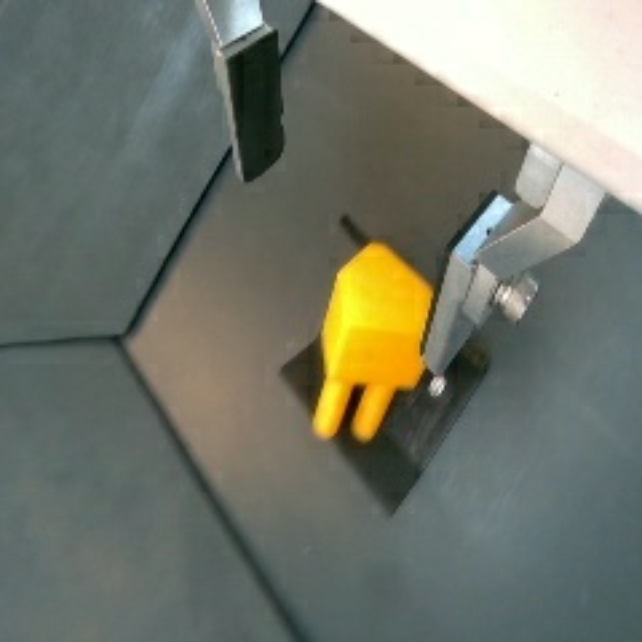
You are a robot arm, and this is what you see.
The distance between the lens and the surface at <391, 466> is 311 mm.
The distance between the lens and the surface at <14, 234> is 396 mm.
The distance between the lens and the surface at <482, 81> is 72 mm.
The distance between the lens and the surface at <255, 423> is 380 mm.
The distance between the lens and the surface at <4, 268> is 402 mm.
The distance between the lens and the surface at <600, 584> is 274 mm.
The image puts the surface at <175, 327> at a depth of 425 mm.
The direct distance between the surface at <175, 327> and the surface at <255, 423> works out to 119 mm.
